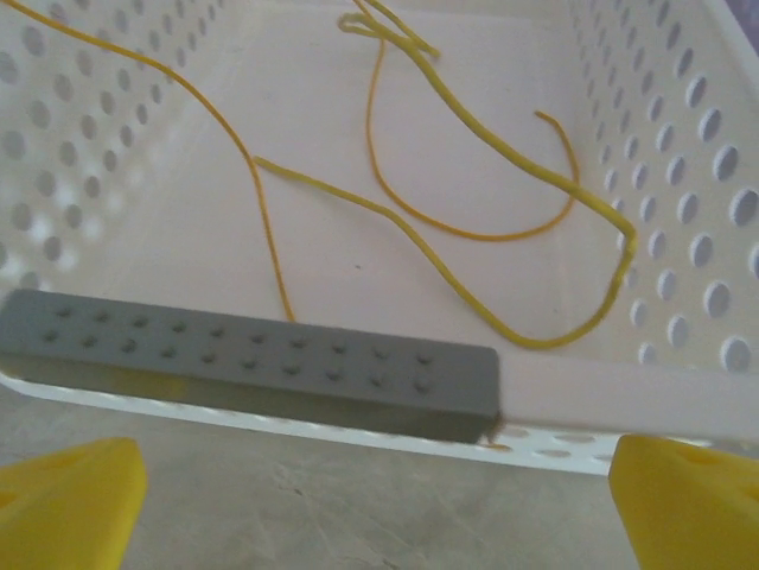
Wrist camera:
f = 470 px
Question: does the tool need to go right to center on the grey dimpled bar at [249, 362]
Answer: no

